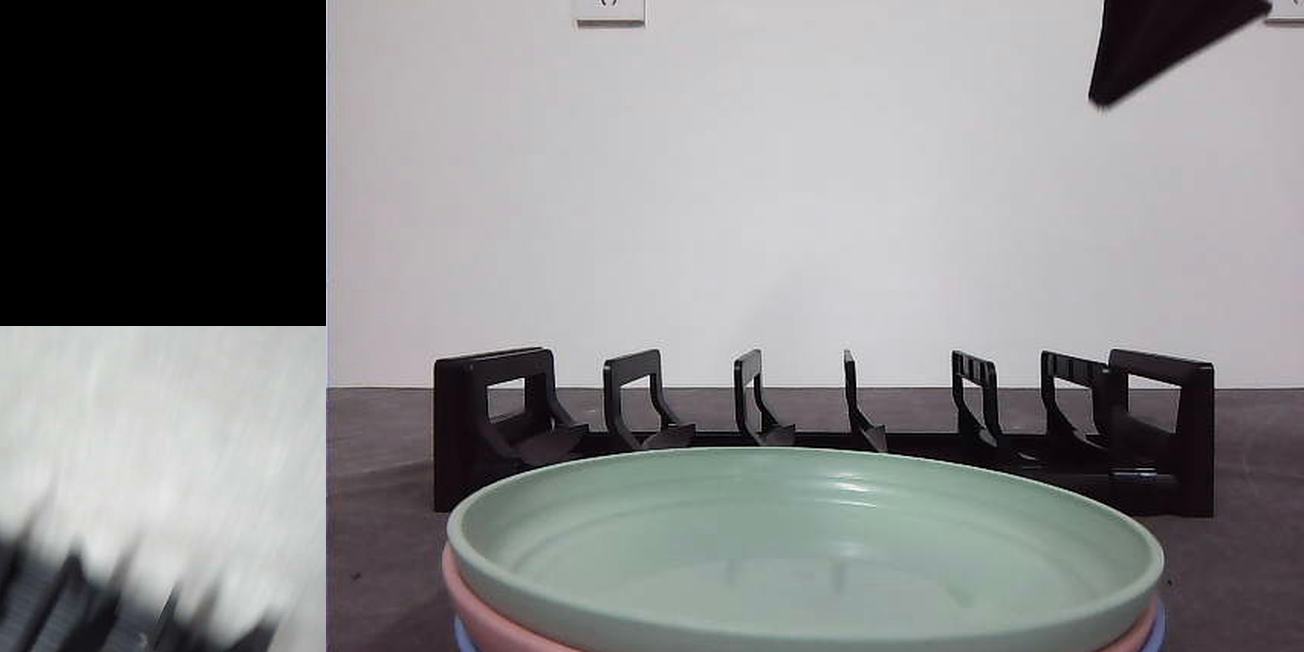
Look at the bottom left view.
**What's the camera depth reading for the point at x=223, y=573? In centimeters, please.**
36.9

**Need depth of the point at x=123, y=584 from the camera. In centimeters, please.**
36.0

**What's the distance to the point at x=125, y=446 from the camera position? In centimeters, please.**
41.6

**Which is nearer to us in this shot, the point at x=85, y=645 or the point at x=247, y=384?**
point at x=85, y=645

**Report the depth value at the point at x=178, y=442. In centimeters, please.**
42.0

